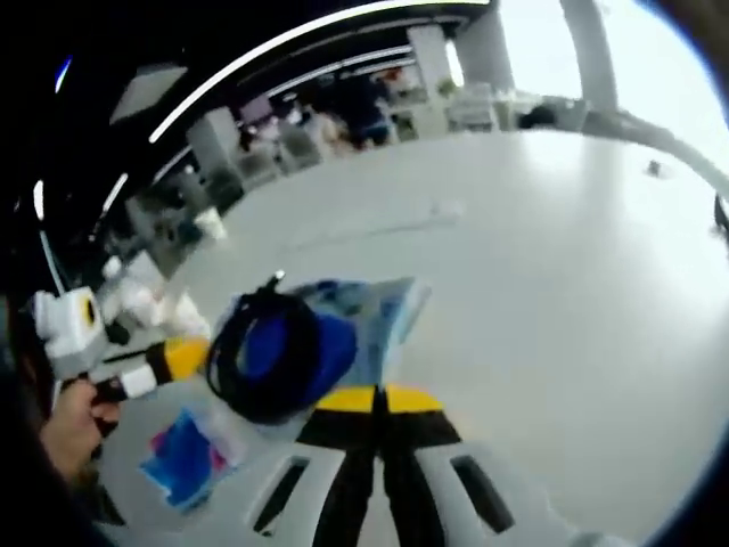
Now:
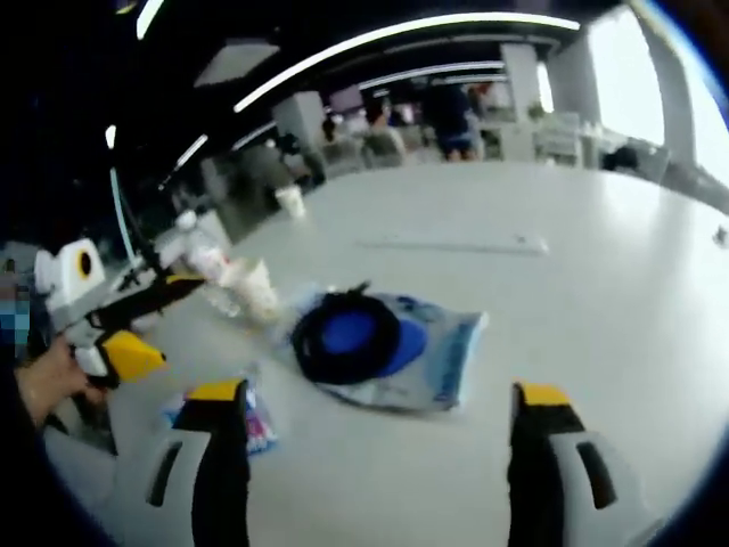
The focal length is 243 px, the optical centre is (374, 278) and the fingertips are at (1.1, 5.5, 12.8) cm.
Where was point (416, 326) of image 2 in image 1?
[340, 321]
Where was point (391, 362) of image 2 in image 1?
[318, 376]
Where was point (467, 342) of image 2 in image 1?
[392, 326]
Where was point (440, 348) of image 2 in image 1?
[367, 339]
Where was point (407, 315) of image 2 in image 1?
[328, 307]
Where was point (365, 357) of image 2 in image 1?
[284, 375]
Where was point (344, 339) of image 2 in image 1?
[260, 357]
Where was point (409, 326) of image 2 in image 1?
[331, 323]
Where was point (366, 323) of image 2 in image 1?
[277, 331]
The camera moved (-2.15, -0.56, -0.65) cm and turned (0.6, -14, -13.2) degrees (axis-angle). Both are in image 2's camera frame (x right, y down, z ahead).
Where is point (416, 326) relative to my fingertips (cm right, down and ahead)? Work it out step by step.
Same point in image 1: (340, 321)
Lens distortion: too large to triangulate
Estimated depth ≈ 23.2 cm
Right of the camera = (x − centre x) × depth / focal length = (416 − 374) × 23.2 / 243 = 4.0 cm
Down from the camera = (y − centre y) × depth / focal length = (326 − 278) × 23.2 / 243 = 4.6 cm
From the fingertips = (right, down, depth) − fingertips = (4.0, 4.6, 23.2) − (1.1, 5.5, 12.8) = (2.9, -0.9, 10.4) cm
Between the fingers? no
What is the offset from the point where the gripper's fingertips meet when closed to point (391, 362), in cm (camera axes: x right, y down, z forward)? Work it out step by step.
Same point in image 1: (318, 376)
Lens distortion: too large to triangulate
Estimated depth ≈ 20.4 cm
Right of the camera ≈ 1.5 cm
Down from the camera ≈ 7.4 cm
From the fingertips = (right, down, depth) − fingertips = (1.5, 7.4, 20.4) − (1.1, 5.5, 12.8) = (0.4, 1.9, 7.6) cm
Between the fingers? no
